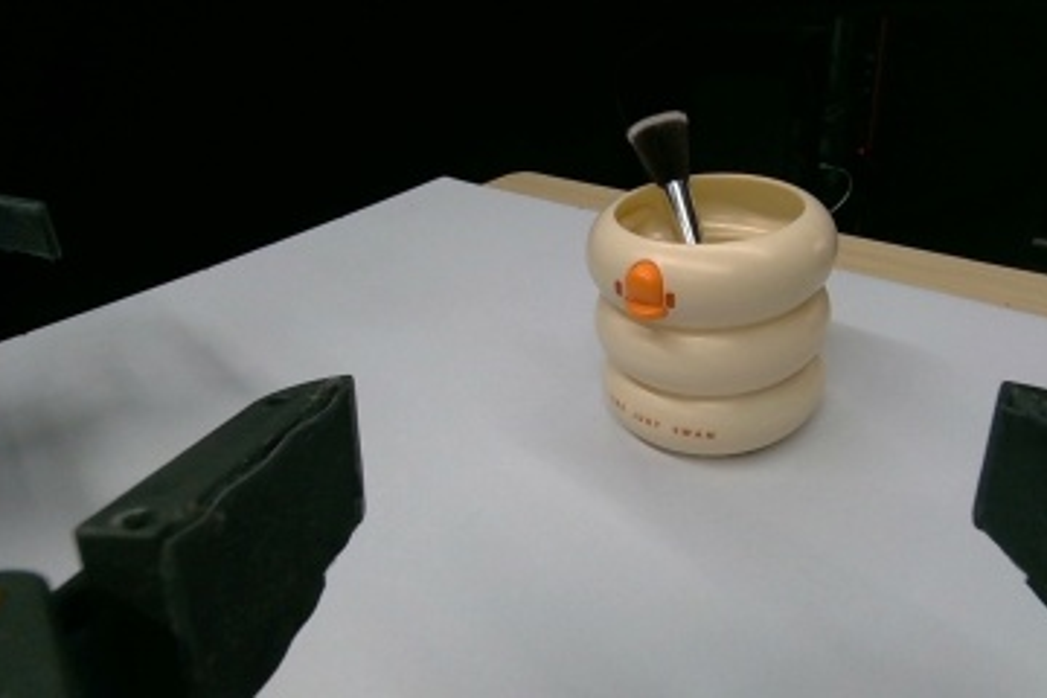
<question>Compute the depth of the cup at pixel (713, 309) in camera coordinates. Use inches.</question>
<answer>I'd estimate 9 in.</answer>
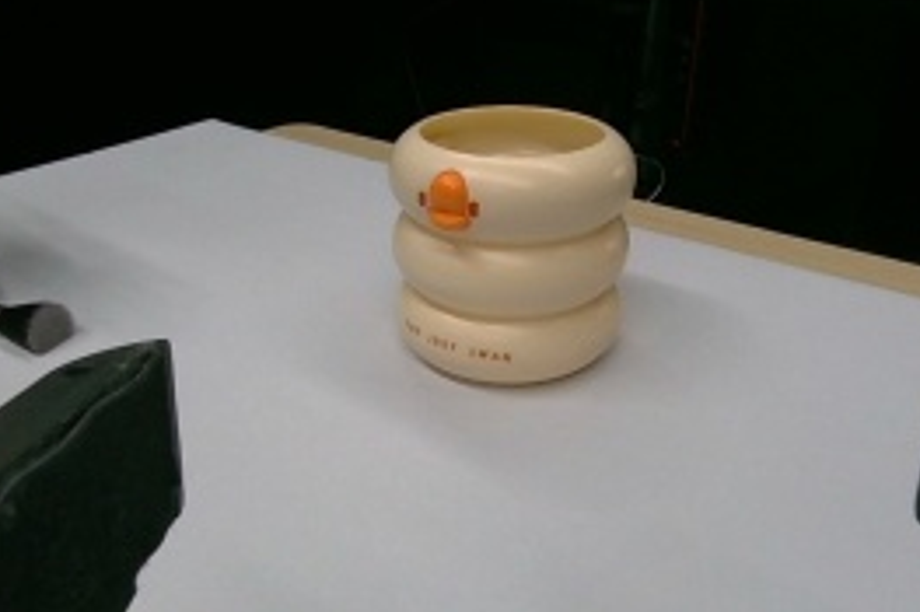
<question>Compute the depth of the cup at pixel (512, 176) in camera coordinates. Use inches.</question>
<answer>I'd estimate 11 in.</answer>
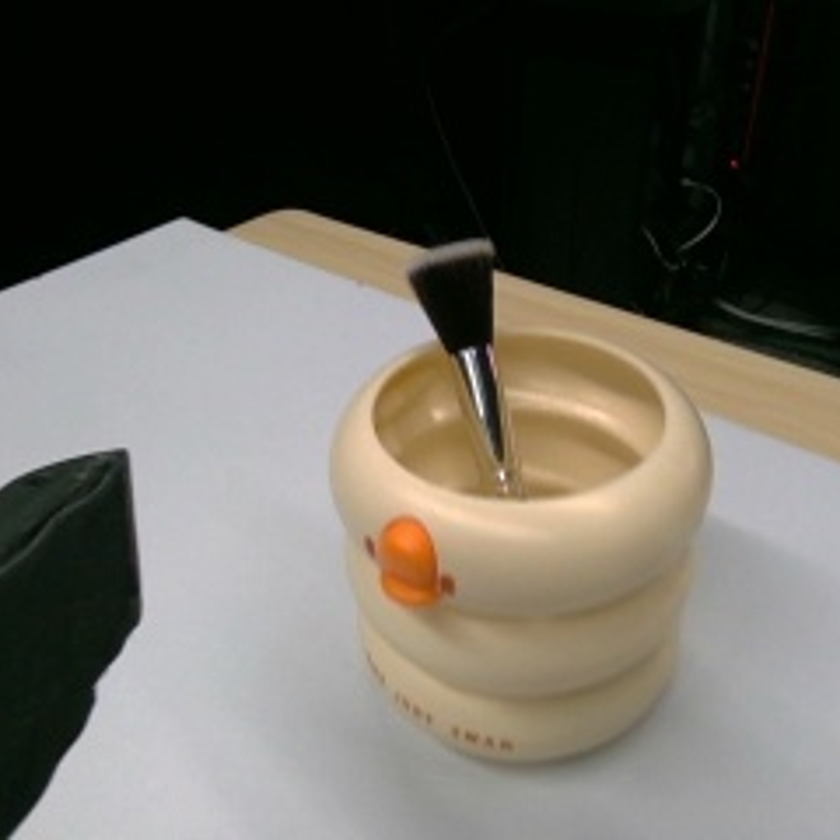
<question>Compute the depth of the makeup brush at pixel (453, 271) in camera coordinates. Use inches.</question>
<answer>I'd estimate 8 in.</answer>
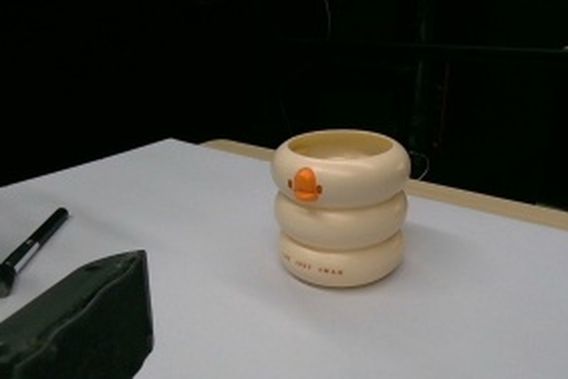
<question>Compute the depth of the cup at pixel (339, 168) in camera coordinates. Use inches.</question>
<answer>I'd estimate 11 in.</answer>
